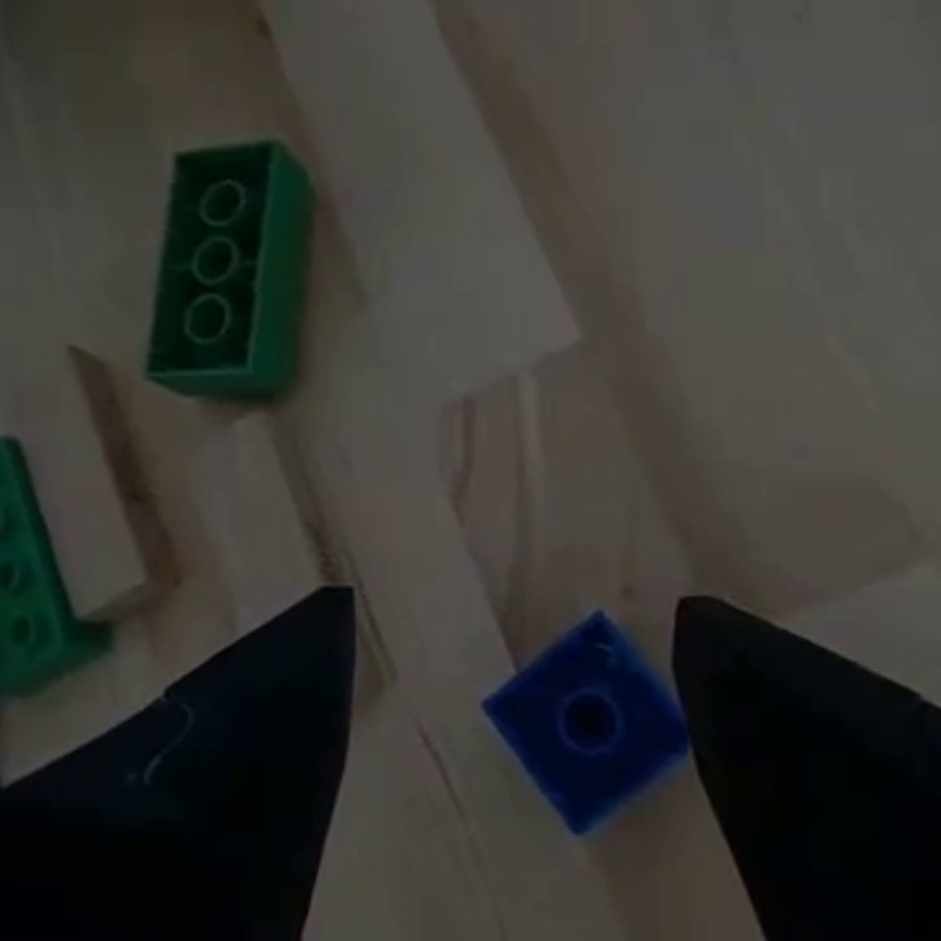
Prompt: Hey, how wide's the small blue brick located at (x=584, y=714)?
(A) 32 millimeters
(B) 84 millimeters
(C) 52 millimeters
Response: (A)

